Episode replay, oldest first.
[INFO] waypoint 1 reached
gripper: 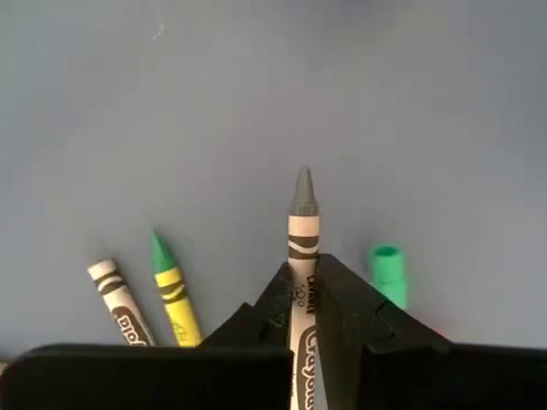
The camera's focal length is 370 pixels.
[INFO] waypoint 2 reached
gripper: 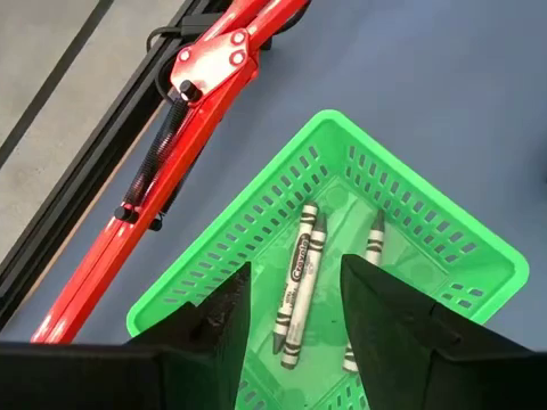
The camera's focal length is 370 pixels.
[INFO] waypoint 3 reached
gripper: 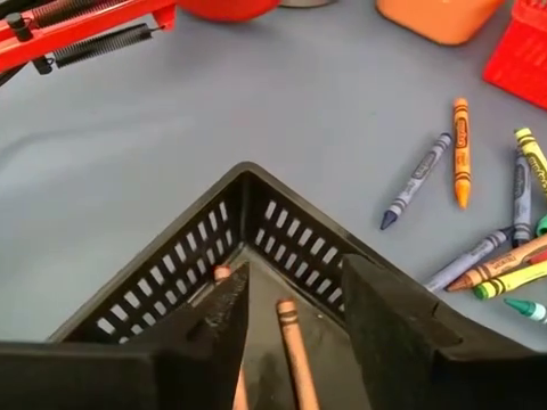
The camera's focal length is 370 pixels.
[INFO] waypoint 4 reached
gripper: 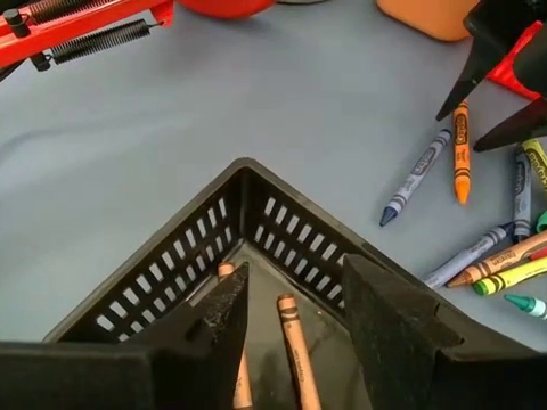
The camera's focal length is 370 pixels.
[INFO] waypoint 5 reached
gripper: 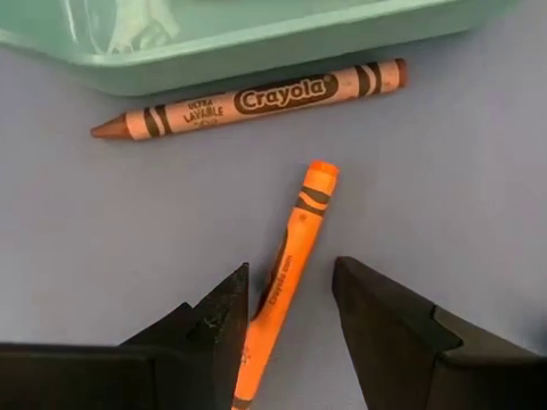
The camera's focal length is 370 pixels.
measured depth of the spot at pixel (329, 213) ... 106 millimeters
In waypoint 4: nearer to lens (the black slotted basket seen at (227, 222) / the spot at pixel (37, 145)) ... The black slotted basket seen at (227, 222)
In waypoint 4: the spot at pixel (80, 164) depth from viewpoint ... 216 millimeters
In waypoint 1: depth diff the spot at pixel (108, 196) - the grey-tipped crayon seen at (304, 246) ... 29 millimeters
